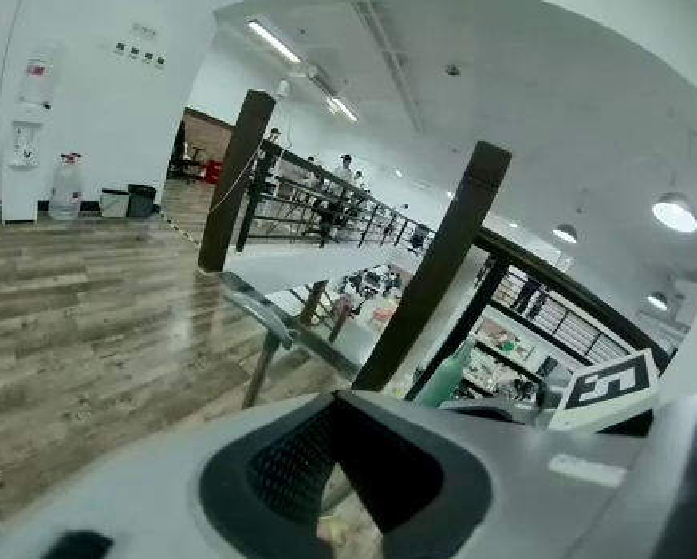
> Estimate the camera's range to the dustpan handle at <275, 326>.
286 millimeters
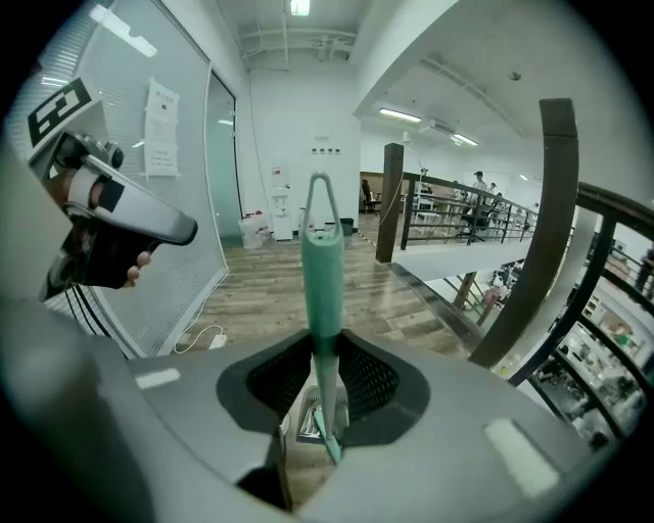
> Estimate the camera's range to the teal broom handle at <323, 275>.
95 millimeters
